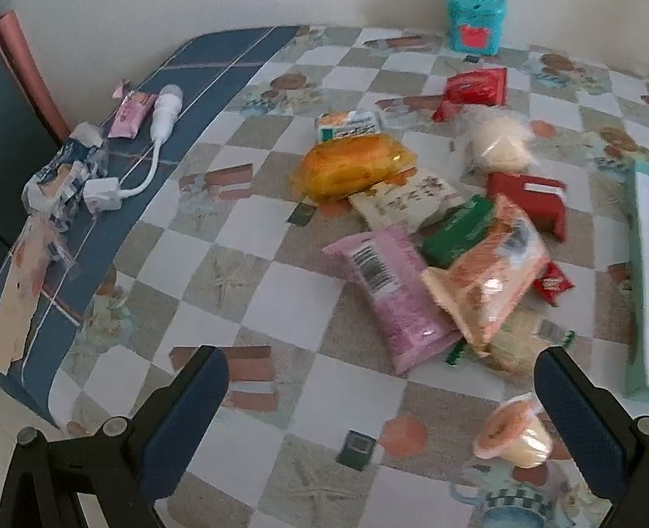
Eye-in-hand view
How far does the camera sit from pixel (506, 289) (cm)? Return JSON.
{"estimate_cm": 20}

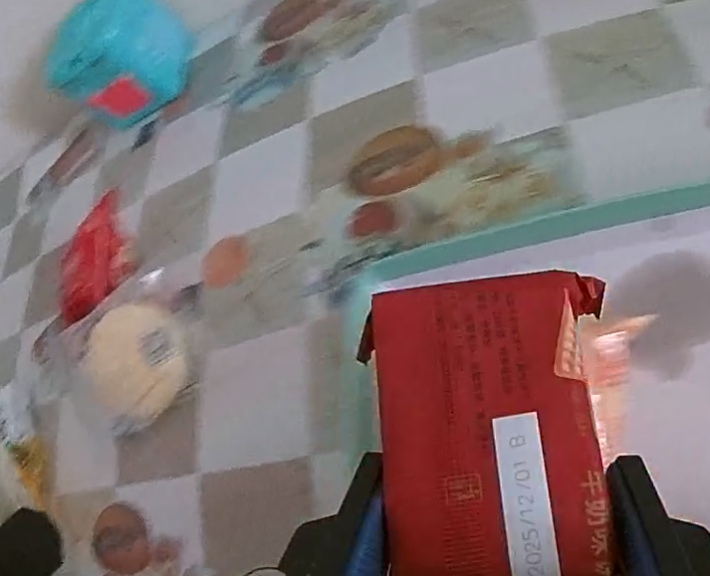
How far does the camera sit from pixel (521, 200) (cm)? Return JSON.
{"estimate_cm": 25}

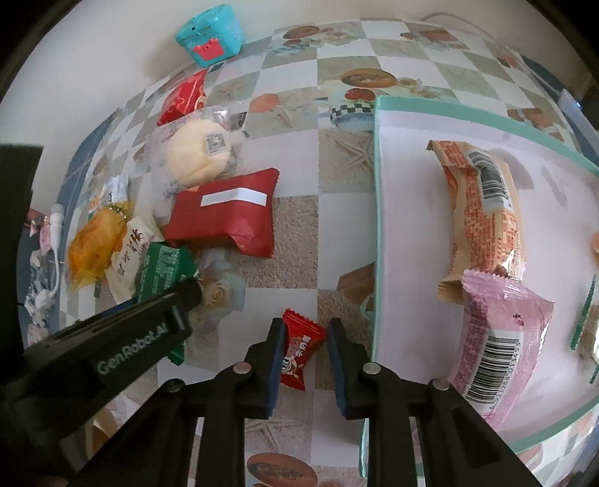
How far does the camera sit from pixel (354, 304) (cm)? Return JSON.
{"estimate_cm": 13}

